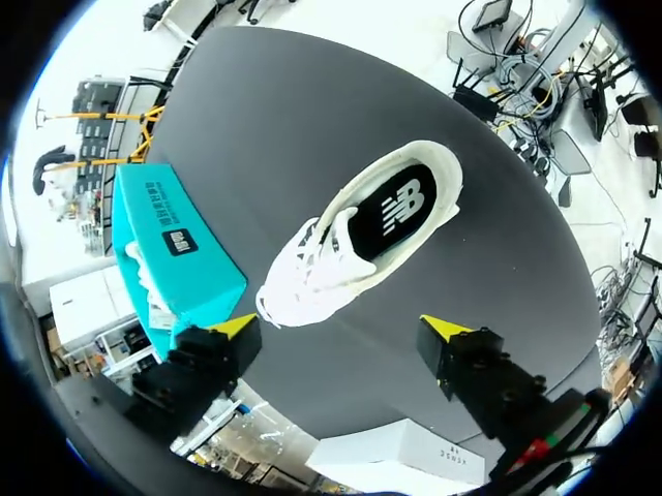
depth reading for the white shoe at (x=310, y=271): 205 millimeters
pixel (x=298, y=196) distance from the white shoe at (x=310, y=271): 127 millimeters
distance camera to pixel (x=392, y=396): 296 millimeters
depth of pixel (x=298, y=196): 291 millimeters
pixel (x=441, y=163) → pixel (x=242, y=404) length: 3007 millimeters
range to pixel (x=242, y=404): 1959 millimeters
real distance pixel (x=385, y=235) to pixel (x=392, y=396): 286 millimeters
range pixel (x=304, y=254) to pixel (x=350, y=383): 263 millimeters
